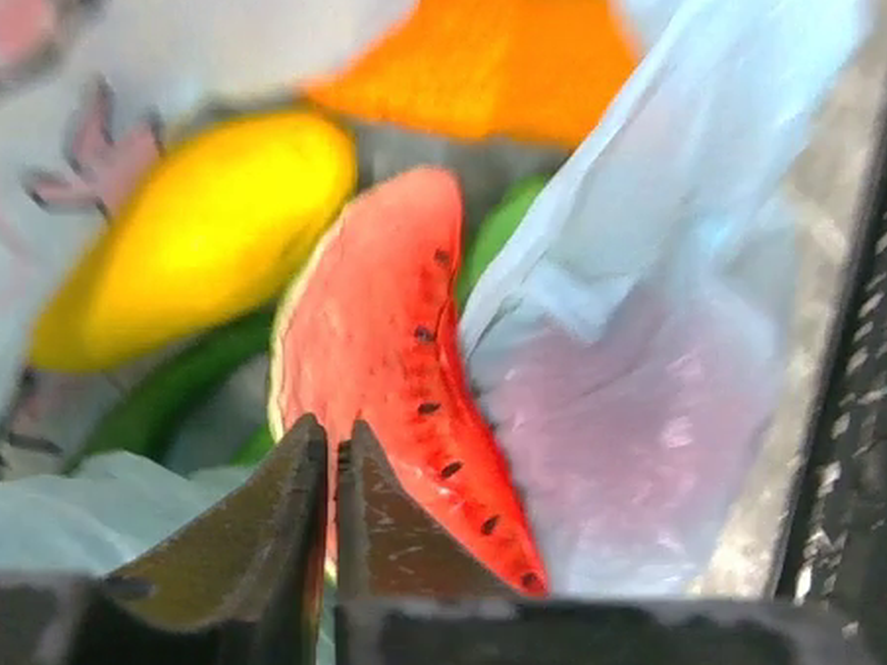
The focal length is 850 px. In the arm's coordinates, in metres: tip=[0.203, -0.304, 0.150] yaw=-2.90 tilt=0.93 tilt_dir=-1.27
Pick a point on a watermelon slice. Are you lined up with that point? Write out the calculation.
Watermelon slice: at (383, 332)
Spot straight below the gripper: (387, 402)
Error right in the image ≈ 0.004 m
Error up in the image ≈ 0.022 m
Image right, in the arm's axes = (cos(yaw), sin(yaw)) = (cos(-2.90), sin(-2.90)) = (-0.971, -0.239)
Image up, in the arm's axes = (-sin(yaw), cos(yaw)) = (0.239, -0.971)
Move = error right · image right + error up · image up = 0.004 · (-0.971, -0.239) + 0.022 · (0.239, -0.971) = (0.001, -0.022) m
New position = tip + move = (0.203, -0.304) + (0.001, -0.022) = (0.204, -0.326) m
Distance to move = √(0.001² + (-0.022)²) = 0.022 m
Lined up (within 0.02 m)? 0.022 ≥ 0.02, so no
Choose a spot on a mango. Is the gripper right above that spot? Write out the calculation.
Mango: at (195, 234)
Spot straight below the gripper: (387, 402)
Error right in the image ≈ -0.052 m
Error up in the image ≈ 0.051 m
Image right, in the arm's axes = (cos(yaw), sin(yaw)) = (cos(-2.90), sin(-2.90)) = (-0.971, -0.239)
Image up, in the arm's axes = (-sin(yaw), cos(yaw)) = (0.239, -0.971)
Move = error right · image right + error up · image up = -0.052 · (-0.971, -0.239) + 0.051 · (0.239, -0.971) = (0.063, -0.037) m
New position = tip + move = (0.203, -0.304) + (0.063, -0.037) = (0.266, -0.341) m
Distance to move = √(0.063² + (-0.037)²) = 0.073 m
Lined up (within 0.02 m)? 0.073 ≥ 0.02, so no
